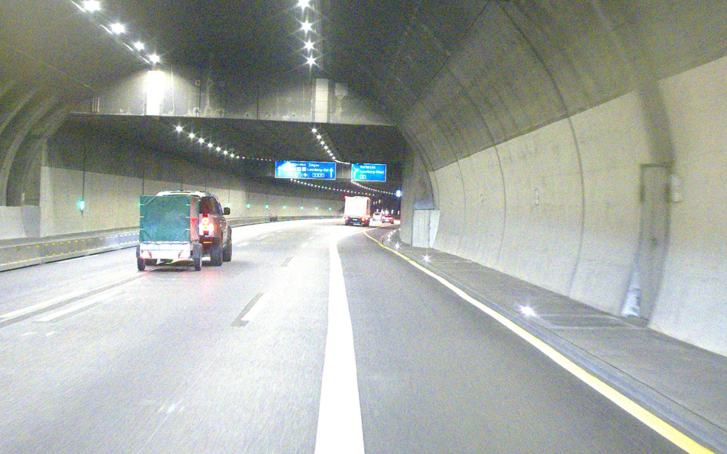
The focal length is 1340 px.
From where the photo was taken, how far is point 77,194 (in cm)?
6051

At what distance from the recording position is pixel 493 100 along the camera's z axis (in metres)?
30.3

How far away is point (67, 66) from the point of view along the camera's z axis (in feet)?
154

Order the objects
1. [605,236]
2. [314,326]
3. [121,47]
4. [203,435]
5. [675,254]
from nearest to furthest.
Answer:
1. [203,435]
2. [675,254]
3. [314,326]
4. [605,236]
5. [121,47]

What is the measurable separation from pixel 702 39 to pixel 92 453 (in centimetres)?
832

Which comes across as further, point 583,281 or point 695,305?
point 583,281

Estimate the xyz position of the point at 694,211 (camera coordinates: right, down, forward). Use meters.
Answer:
(3.87, -0.18, 15.70)

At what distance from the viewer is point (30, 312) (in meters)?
19.1

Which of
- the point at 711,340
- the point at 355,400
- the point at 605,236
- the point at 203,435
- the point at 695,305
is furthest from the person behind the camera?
the point at 605,236

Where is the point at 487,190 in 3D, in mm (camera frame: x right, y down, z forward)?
(3579, -1058, 38849)

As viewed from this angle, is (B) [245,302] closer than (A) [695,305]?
No

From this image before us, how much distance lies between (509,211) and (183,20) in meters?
17.7

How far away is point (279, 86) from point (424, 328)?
3895 centimetres

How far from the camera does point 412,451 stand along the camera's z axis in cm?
867

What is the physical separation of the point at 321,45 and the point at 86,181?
64.8 ft

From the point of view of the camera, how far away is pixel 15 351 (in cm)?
1415

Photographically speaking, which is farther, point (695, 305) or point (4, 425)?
point (695, 305)

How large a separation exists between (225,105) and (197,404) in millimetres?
45939

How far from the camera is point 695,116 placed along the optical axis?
1517 centimetres

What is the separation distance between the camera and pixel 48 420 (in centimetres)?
965

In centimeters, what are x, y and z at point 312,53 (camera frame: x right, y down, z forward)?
(-198, -670, 5198)

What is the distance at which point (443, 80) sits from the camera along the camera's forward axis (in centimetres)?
3572

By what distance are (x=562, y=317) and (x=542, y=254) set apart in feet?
26.4
